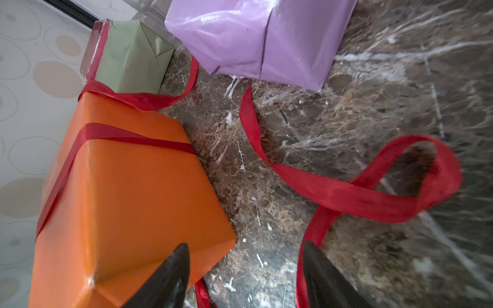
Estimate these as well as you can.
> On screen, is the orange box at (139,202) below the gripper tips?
no
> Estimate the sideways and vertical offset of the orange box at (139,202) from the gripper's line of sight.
left by 2.9 inches; up by 0.2 inches
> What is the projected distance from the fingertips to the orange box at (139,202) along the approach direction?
1.2 inches
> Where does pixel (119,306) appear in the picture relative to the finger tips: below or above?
below
